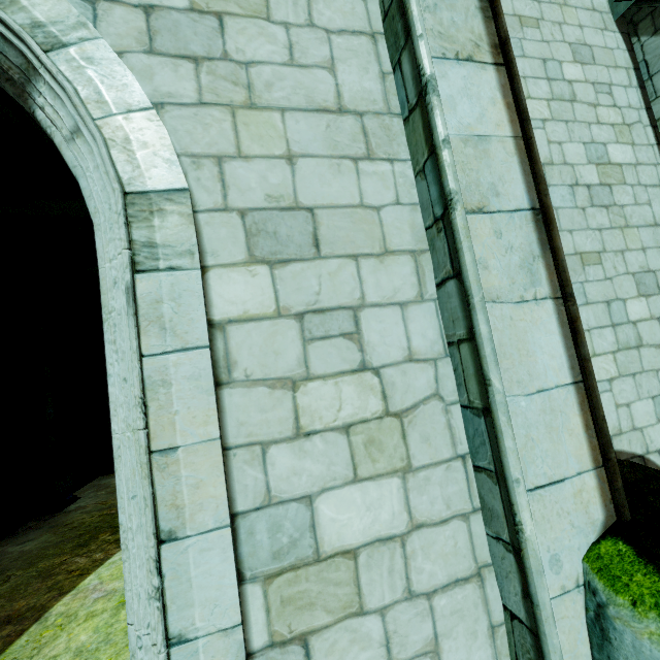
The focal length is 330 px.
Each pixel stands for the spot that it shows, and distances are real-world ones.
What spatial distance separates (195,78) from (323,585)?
9.83 ft

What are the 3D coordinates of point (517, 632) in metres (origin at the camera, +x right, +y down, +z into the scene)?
(1.06, 1.71, 1.86)

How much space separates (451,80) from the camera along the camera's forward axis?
2061 mm

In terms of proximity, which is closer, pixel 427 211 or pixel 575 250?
pixel 427 211

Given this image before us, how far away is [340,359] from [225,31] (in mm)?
2203

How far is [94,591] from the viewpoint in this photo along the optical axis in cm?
392

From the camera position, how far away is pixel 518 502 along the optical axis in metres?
1.70

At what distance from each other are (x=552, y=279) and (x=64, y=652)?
5163mm

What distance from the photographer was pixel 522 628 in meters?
1.83

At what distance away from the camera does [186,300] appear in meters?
1.72

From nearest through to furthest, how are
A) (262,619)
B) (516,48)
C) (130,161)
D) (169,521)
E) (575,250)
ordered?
(169,521)
(262,619)
(130,161)
(575,250)
(516,48)

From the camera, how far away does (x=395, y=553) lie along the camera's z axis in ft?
6.08

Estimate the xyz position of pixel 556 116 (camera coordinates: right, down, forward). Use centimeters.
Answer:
(323, -305, 471)

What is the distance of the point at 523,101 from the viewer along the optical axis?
2133 mm

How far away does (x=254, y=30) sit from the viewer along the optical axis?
7.07 feet

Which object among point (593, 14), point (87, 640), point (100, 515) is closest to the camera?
point (87, 640)

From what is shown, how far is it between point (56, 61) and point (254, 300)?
1.62 metres

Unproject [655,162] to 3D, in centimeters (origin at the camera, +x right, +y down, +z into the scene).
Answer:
(500, -257, 507)

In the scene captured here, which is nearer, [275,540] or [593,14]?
[275,540]

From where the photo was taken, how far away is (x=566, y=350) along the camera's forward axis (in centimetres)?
196

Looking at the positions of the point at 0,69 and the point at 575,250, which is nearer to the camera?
the point at 0,69

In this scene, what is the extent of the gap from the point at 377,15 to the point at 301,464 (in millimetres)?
3149

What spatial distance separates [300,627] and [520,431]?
1.53 m
